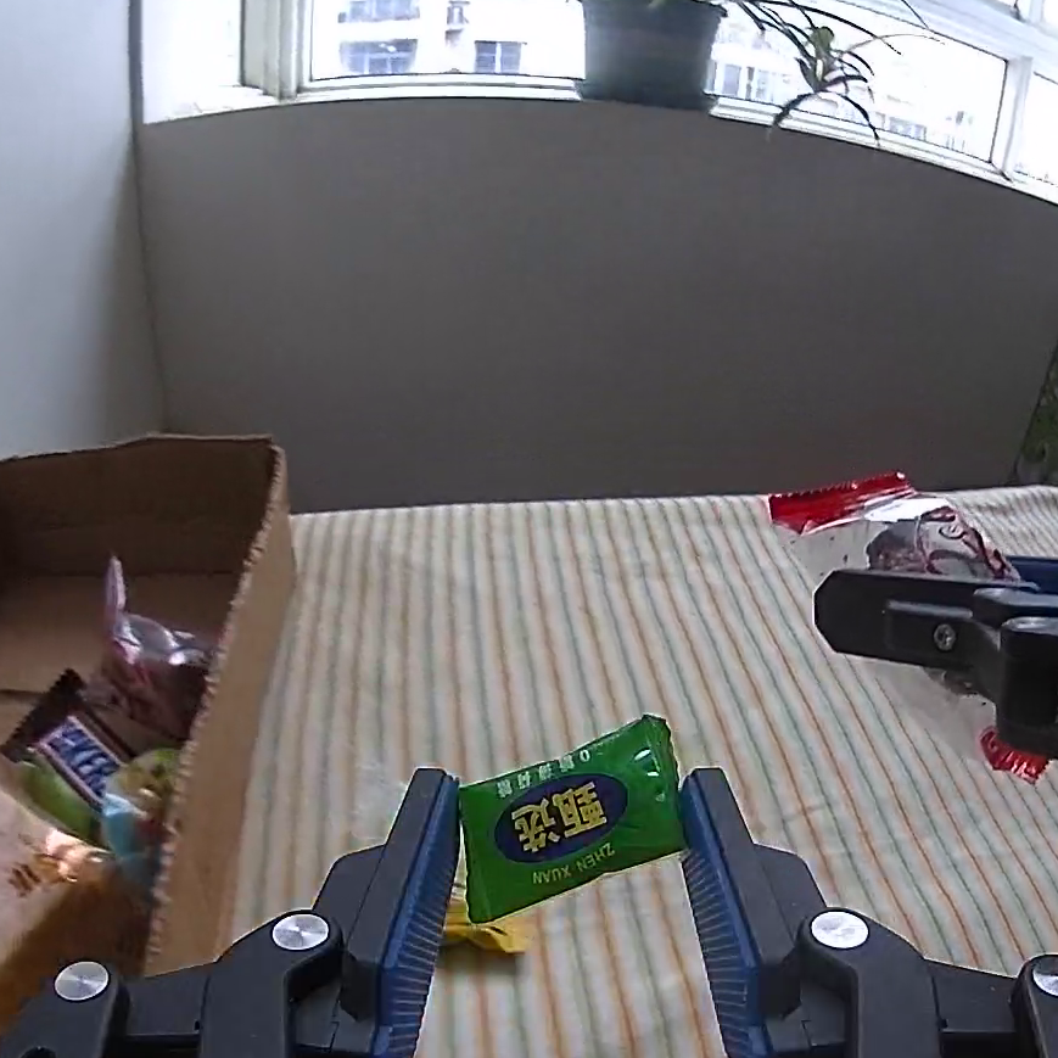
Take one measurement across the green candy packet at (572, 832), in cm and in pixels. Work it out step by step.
Actual size ≈ 2.0 cm
Edges: (546, 762), (590, 880)
Size in the image = sqrt((590 - 546)^2 + (880 - 762)^2) = 126 px
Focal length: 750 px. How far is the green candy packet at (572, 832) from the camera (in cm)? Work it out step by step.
Distance from the camera = focal length * actual size / size in the image = 750 * 2.0 / 126 = 11.9 cm
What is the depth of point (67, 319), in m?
0.451
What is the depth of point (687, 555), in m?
0.341
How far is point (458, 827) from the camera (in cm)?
11.2
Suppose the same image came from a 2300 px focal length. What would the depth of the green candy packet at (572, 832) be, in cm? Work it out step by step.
Distance from the camera = focal length * actual size / size in the image = 2300 * 2.0 / 126 = 36.5 cm
